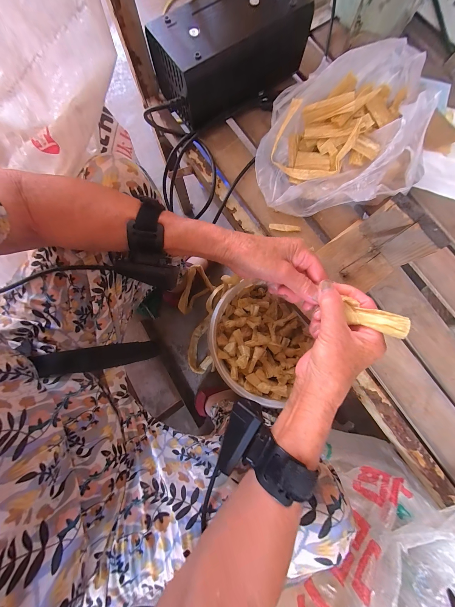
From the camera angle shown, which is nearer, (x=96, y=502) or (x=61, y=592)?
(x=61, y=592)

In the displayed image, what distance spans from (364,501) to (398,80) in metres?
0.580

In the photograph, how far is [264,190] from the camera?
1.120ft

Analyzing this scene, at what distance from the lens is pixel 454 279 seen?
12.81 inches

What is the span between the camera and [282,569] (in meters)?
0.182

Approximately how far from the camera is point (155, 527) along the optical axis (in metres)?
0.243

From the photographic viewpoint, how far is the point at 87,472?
232mm

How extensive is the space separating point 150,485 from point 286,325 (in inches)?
13.77

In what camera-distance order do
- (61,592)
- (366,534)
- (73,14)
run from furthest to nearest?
(366,534), (73,14), (61,592)

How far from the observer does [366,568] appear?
23.9 cm

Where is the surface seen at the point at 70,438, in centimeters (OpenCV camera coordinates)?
(-16.3, 14.0, 23.3)

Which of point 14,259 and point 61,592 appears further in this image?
point 14,259

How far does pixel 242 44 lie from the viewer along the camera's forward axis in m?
0.297

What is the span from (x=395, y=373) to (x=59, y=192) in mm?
442

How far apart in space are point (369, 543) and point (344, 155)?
475mm

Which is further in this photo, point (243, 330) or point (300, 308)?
point (243, 330)

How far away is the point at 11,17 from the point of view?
20.3cm

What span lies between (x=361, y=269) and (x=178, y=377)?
1.801ft

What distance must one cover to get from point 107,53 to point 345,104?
27.8 cm

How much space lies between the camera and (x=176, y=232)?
226mm

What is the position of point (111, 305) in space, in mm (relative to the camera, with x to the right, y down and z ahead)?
(-156, 3, 302)

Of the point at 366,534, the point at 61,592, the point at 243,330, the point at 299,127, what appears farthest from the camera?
the point at 243,330

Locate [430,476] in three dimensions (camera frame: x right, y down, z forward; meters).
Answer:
(0.256, 0.219, 0.283)
